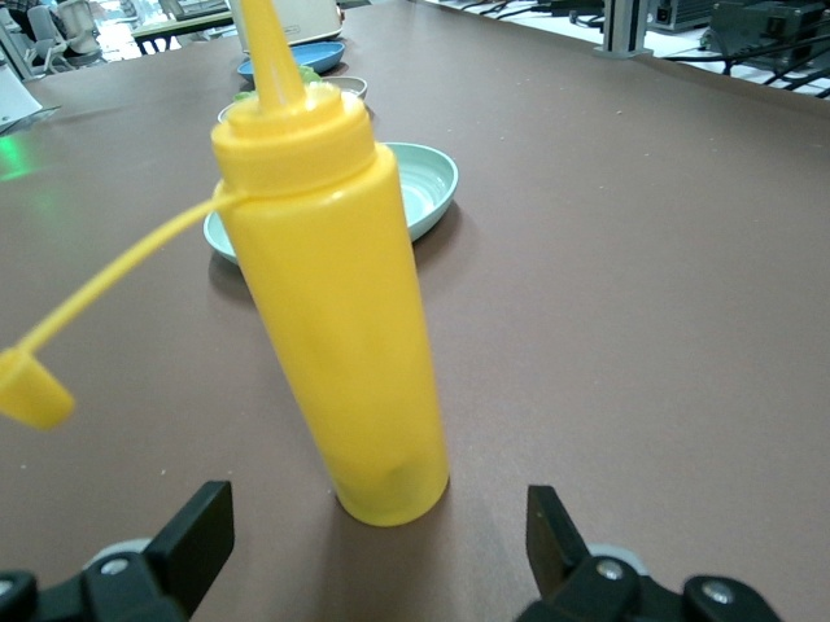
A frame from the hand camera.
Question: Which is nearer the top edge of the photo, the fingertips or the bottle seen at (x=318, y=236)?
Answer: The bottle seen at (x=318, y=236).

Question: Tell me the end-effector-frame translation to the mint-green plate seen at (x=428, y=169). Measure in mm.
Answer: 22 mm right, then 150 mm up, then 278 mm forward.

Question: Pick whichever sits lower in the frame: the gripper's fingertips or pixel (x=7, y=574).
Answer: Pixel (x=7, y=574).

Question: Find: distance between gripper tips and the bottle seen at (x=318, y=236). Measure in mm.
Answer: 93 mm.

